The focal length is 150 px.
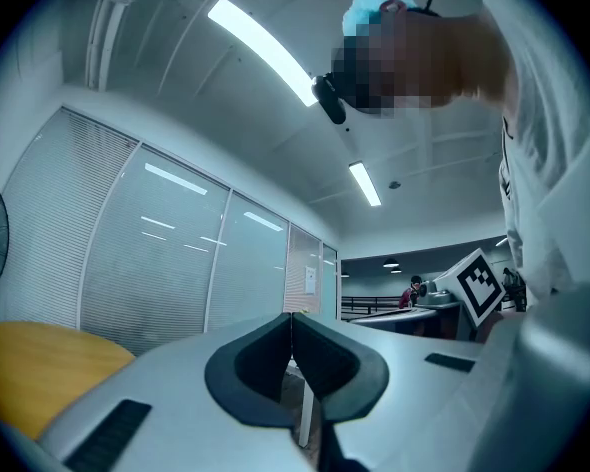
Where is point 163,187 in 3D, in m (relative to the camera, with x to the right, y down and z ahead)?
(-1.192, -0.456, 1.082)

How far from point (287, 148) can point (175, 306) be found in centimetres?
282.4

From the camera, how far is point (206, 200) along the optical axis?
1.427 m

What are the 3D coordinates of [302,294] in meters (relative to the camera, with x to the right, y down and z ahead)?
(0.129, 0.986, 2.431)

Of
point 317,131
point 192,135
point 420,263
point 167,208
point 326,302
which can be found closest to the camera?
point 167,208

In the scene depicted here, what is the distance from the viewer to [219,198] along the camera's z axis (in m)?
1.555

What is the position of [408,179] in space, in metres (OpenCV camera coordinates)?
(2.657, -1.344, 2.975)

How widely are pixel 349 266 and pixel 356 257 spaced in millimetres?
2158

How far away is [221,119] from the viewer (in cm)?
167.6

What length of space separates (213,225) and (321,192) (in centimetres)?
279.0

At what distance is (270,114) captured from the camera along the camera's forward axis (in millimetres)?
1971

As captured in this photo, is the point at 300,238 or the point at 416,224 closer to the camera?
the point at 300,238

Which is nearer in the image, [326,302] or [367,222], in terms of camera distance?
[326,302]

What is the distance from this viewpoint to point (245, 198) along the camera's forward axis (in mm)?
1842

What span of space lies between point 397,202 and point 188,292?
4.541 m

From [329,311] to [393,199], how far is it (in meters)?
3.271

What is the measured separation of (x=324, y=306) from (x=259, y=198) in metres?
2.490

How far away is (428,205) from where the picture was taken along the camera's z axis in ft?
9.868

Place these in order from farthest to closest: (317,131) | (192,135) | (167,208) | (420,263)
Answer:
(420,263) > (317,131) > (192,135) > (167,208)

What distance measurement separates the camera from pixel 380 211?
3.711 metres

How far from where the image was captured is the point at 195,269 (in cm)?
122.8

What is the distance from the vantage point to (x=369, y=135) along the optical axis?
2.240 meters

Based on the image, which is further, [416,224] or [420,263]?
[420,263]
